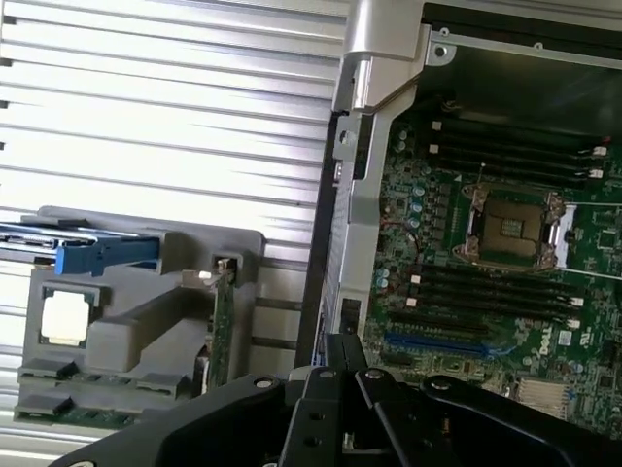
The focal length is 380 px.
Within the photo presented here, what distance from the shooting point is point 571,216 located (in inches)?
13.93

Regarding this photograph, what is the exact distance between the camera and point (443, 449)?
72 mm

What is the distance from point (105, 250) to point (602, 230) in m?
0.422

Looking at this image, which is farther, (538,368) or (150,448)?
(538,368)

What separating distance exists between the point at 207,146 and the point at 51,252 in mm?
188

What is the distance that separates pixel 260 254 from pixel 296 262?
0.117 ft

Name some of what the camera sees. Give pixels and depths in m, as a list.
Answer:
- cpu [65, 317]: 0.348 m

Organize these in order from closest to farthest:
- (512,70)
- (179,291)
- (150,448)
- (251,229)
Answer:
(150,448) < (512,70) < (179,291) < (251,229)

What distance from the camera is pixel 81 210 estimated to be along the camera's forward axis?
1.204 ft

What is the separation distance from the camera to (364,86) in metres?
0.204

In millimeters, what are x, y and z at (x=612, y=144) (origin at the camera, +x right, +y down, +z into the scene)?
(282, -87, 353)

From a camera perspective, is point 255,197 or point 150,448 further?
point 255,197

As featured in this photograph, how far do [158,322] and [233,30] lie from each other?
27.6 centimetres

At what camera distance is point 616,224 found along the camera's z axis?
1.169ft

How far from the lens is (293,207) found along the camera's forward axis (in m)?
0.370

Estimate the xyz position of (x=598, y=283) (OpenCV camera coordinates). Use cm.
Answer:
(27.2, 4.3, 35.8)

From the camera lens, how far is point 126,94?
1.200 feet

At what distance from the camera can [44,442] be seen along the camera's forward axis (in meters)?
0.372
